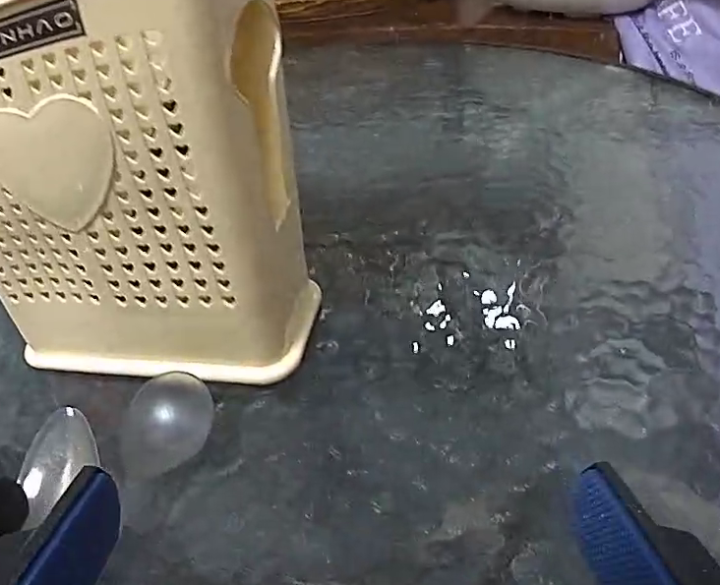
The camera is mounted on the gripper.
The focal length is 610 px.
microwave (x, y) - microwave not found
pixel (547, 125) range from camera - 40.3 cm
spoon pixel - (58, 452)
